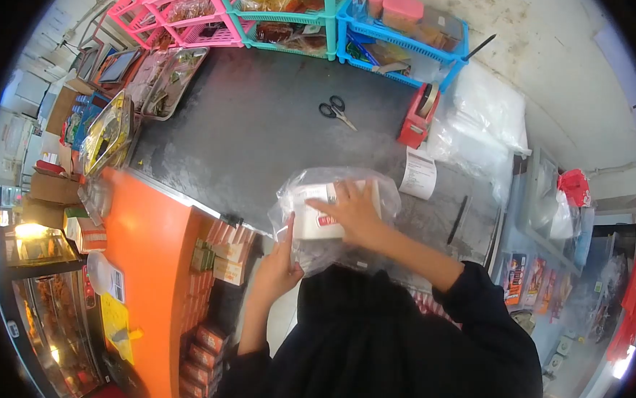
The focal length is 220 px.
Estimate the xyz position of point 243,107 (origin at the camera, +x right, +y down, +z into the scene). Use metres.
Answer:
(-0.207, -0.256, 0.558)

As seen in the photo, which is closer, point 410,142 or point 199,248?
point 410,142

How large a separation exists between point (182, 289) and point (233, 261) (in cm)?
49.2

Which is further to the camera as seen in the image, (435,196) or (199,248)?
(199,248)

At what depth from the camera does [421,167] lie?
1.567 feet

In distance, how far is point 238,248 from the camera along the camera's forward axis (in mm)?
1036

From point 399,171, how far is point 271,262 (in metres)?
0.370

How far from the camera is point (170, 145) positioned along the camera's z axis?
57.4 cm

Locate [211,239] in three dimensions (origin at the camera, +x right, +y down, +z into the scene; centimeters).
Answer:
(-41.1, 15.3, 77.8)

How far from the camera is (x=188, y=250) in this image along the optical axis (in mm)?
568

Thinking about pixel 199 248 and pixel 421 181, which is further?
pixel 199 248

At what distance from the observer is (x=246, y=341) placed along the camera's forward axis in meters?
0.316

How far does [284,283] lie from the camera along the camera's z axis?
1.160ft

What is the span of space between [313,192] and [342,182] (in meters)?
0.061

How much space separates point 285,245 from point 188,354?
4.049 ft

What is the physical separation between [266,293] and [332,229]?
178mm

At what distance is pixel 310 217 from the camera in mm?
440

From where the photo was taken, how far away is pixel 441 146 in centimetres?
48.7

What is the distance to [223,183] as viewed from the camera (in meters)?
0.543

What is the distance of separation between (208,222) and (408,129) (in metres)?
0.663

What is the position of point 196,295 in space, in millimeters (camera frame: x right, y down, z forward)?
(-636, 492, 951)
